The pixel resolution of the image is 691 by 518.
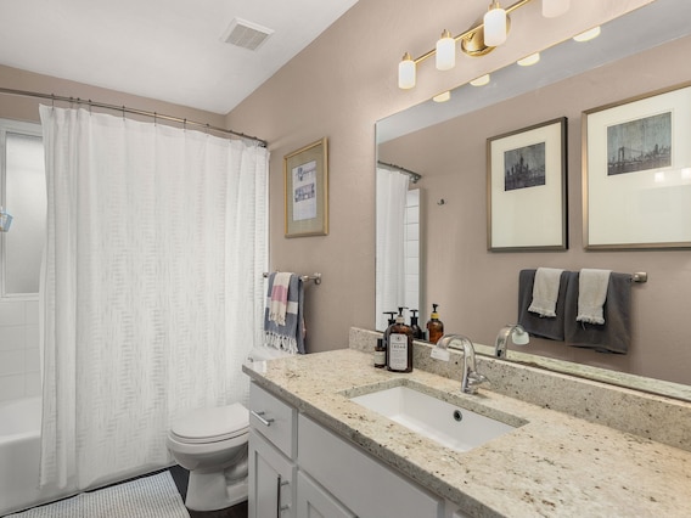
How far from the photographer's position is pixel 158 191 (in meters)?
2.24

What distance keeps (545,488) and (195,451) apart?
5.21ft

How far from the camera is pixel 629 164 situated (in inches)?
40.9

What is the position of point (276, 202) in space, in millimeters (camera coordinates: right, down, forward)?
(-457, -374, 2613)

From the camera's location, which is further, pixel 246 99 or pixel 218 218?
pixel 246 99

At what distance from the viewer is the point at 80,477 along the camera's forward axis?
6.71 feet

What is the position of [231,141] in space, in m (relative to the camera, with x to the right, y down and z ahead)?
(-0.73, -0.75, 2.51)

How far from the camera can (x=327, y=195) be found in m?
2.11

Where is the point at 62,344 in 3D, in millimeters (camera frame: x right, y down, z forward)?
(-1446, 438, 1978)

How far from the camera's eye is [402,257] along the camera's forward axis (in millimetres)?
1650

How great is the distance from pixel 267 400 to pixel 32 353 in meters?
2.14

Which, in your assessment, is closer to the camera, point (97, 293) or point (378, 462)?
point (378, 462)

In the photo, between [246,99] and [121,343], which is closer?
[121,343]

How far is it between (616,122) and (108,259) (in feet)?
7.42

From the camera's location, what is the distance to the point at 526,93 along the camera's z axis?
1266 millimetres

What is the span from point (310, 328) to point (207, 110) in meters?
2.05

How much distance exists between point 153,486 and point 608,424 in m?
2.24

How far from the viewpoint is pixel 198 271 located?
2.38m

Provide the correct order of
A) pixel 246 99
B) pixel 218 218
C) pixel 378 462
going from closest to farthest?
pixel 378 462
pixel 218 218
pixel 246 99

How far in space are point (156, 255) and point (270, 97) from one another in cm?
126

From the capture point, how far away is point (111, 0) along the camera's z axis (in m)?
1.84

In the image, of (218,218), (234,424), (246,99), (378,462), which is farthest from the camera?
(246,99)

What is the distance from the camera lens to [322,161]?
83.5 inches
